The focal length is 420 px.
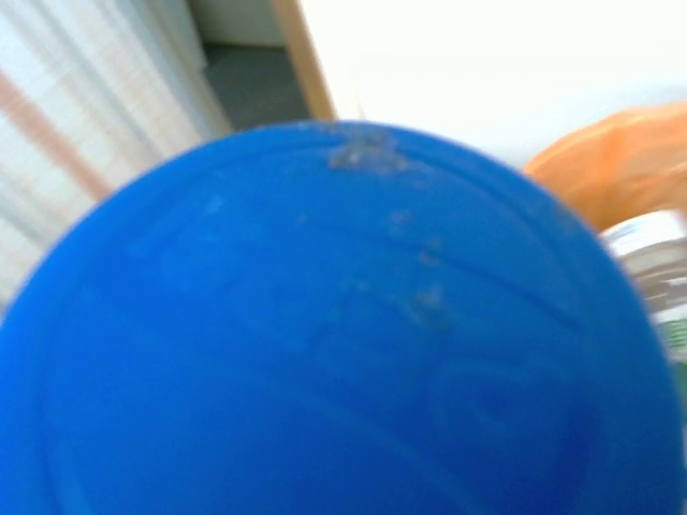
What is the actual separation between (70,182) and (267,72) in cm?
231.1

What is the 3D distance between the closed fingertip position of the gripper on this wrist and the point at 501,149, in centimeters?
63.4

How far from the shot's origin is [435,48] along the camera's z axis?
570 mm

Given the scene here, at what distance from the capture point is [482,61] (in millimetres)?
549

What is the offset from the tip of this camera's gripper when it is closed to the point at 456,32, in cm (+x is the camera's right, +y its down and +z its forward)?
(14.7, -31.8, 44.3)

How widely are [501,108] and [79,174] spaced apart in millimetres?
650

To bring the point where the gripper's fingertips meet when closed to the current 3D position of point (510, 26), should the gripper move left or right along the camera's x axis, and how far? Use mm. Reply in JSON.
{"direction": "right", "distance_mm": 200}

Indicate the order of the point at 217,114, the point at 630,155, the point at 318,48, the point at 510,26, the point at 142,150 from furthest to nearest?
the point at 217,114 > the point at 142,150 > the point at 318,48 > the point at 510,26 > the point at 630,155

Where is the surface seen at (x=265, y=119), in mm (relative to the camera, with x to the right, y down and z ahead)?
(-428, -769, 2398)

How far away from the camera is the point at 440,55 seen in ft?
1.880

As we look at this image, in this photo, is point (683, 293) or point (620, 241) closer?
point (683, 293)

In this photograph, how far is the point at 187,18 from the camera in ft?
9.181

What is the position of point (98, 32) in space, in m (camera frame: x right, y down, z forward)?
(-0.365, -0.334, 0.630)

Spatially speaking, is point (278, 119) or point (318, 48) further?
point (278, 119)

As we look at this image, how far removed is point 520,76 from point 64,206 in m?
0.694

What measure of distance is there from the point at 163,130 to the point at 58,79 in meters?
0.184

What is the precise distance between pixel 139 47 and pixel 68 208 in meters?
0.286

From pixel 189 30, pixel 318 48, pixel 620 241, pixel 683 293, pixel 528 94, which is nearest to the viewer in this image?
pixel 683 293

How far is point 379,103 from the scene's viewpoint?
2.299 ft

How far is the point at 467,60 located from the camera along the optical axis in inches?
22.04

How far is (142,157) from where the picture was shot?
749 mm

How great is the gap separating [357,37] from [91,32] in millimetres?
396

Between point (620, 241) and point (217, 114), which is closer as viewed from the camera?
point (620, 241)

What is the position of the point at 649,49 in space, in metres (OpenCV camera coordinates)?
(0.328, -0.218, 0.445)

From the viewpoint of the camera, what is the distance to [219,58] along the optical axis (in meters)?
2.989

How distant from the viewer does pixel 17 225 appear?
0.614 metres
